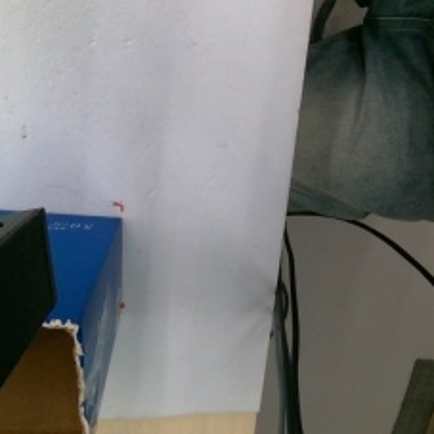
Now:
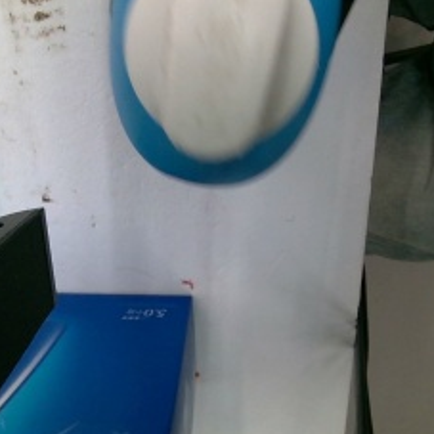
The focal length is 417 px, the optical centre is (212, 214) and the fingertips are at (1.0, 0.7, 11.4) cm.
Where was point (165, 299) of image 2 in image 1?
[94, 217]
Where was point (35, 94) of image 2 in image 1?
out of view
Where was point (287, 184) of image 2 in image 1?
[221, 109]
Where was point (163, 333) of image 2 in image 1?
[88, 246]
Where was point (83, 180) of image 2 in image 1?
[16, 87]
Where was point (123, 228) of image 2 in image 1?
[55, 142]
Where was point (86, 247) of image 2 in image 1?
[16, 160]
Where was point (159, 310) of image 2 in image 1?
[86, 224]
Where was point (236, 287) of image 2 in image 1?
[165, 212]
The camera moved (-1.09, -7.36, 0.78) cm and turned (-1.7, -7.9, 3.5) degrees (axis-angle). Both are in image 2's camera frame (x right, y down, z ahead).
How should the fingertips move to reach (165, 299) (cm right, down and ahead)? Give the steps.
Same point in image 1: (94, 217)
Lens distortion: small
Without the rotation = (94, 217) rotated by (1.7, 7.9, -3.5) degrees = (154, 210)
Disparity in y = 210 - 299 = -89 px
Pixels from centre = 210 - 214 = -4 px
Depth = (focal length * move down - pixels from centre * move ahead) / disparity = (417 * (-7.36) - (-4) * 0.78) / (-89) = (-3069.12 - (-3.12)) / (-89) = -3066 / (-89) = 34.4 cm
Right of the camera = (x - centre x) * depth / focal length = (165 - 212) * 34.4 / 417 = -3.9 cm
Down from the camera = (y - centre y) * depth / focal length = (299 - 214) * 34.4 / 417 = 7.0 cm
Offset = (right, down, depth) - fingertips = (-3.9, 7.0, 34.4) - (1.0, 0.7, 11.4) = (-4.9, 6.3, 23.0) cm
Between the fingers? no
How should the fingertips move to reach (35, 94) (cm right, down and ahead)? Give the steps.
Same point in image 1: out of view, so can't triangulate
Depth ≈ 30.7 cm
Right of the camera = (x - centre x) * depth / focal length = (35 - 212) * 30.7 / 417 = -13.0 cm
Down from the camera = (y - centre y) * depth / focal length = (94 - 214) * 30.7 / 417 = -8.8 cm
Offset = (right, down, depth) - fingertips = (-13.0, -8.8, 30.7) - (1.0, 0.7, 11.4) = (-14.0, -9.5, 19.3) cm
Between the fingers? no
